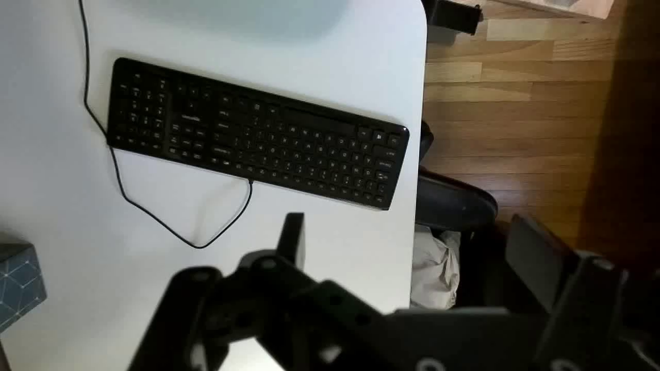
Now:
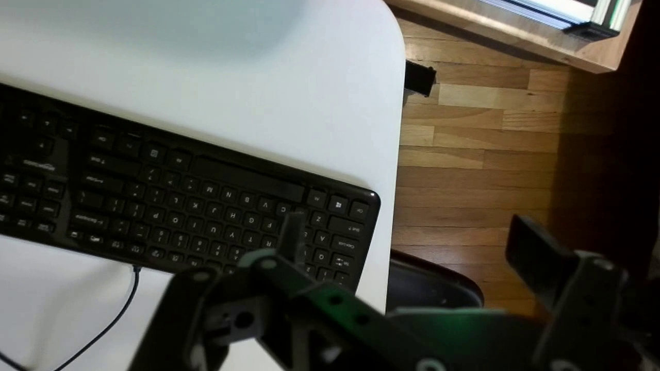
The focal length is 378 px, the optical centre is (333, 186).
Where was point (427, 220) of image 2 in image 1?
[475, 150]
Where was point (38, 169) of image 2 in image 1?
[190, 120]
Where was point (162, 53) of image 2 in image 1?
[257, 38]
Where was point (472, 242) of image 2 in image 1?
[517, 170]
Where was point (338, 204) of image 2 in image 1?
[379, 136]
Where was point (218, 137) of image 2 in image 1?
[296, 93]
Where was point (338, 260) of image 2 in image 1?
[380, 175]
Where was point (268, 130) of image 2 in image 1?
[329, 86]
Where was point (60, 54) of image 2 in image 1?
[196, 45]
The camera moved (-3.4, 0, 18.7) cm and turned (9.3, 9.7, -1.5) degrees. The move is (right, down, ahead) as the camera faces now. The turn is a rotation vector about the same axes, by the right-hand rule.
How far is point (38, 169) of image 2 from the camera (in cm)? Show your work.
Same point in image 1: (190, 120)
Lens distortion: small
Corrected for the turn = (190, 120) rotated by (-9.3, -9.7, 1.5) degrees = (115, 174)
Parallax in x = 115 - 38 = 77 px
Pixels from centre = 115 - 333 = -218 px
Depth = (focal length * move right - pixels from centre * move ahead) / parallax = (378 * (-3.4) - (-218) * 18.7) / 77 = (-1285.2 - (-4076.6)) / 77 = 2791.4 / 77 = 36.3 cm
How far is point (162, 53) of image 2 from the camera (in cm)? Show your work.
Same point in image 1: (257, 38)
Lens distortion: small
Corrected for the turn = (257, 38) rotated by (-9.3, -9.7, 1.5) degrees = (196, 97)
Parallax in y = 97 - 53 = 44 px
Pixels from centre = 97 - 186 = -89 px
Depth = (focal length * move down - pixels from centre * move ahead) / parallax = (378 * 0 - (-89) * 18.7) / 44 = (0 - (-1664.3)) / 44 = 1664.3 / 44 = 37.8 cm
